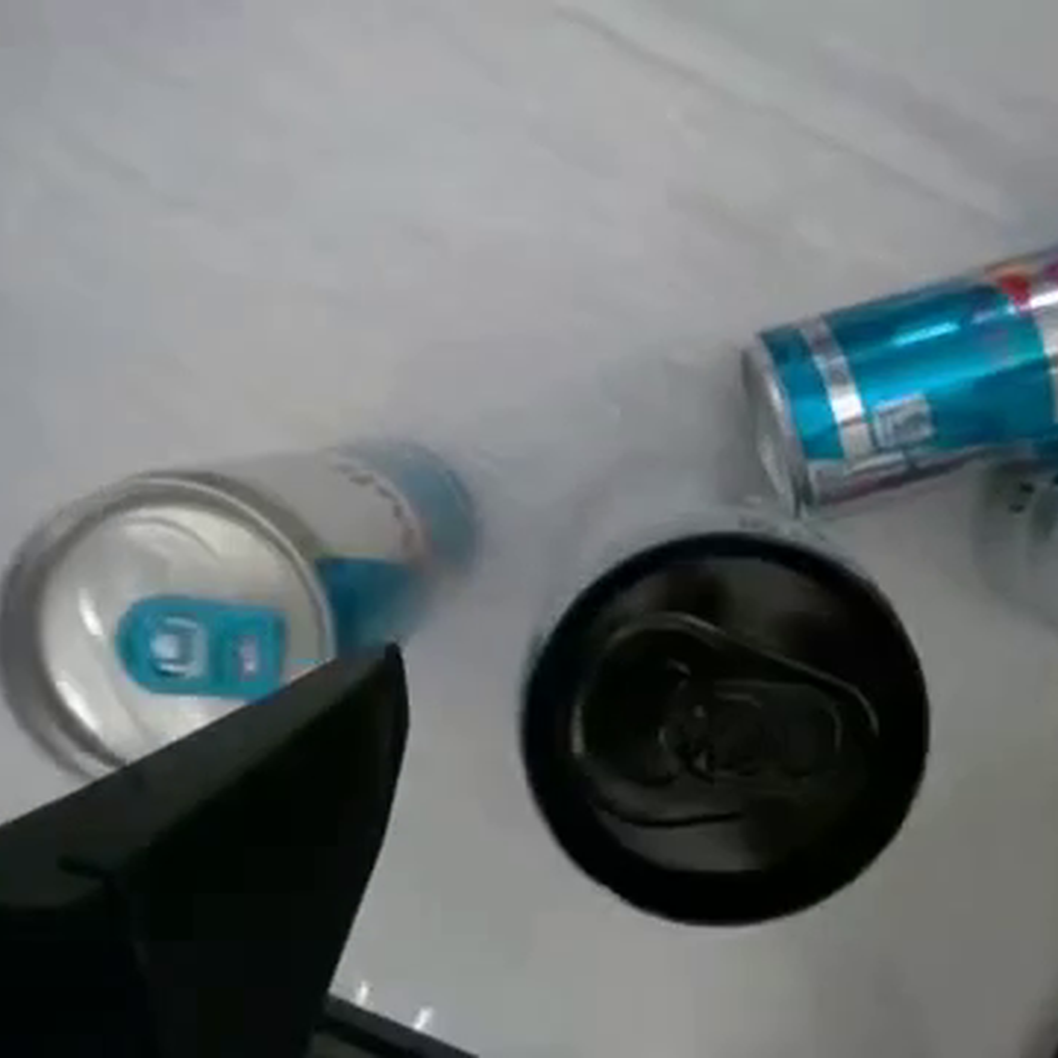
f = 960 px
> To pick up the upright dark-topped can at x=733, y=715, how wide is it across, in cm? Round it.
Maybe 5 centimeters.
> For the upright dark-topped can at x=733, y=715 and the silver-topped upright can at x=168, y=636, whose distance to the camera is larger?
I think the silver-topped upright can.
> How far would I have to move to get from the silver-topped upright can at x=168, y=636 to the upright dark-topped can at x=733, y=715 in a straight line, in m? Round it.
Around 0.09 meters.
